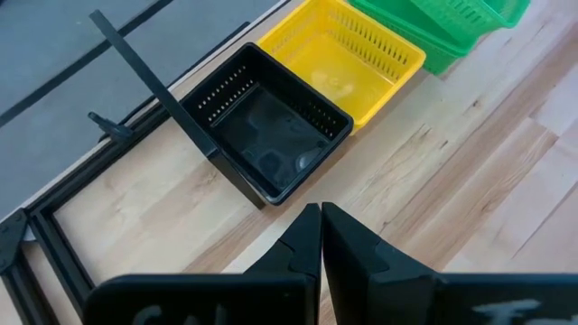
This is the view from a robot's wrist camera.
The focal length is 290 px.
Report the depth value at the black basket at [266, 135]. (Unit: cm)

38.2 cm.

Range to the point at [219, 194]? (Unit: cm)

39.2 cm.

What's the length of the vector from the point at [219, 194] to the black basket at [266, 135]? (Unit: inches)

4.0 in.

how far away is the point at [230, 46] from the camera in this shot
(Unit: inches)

18.1 in.

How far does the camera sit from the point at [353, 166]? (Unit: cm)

38.7 cm.

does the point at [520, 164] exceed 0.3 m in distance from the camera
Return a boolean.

True

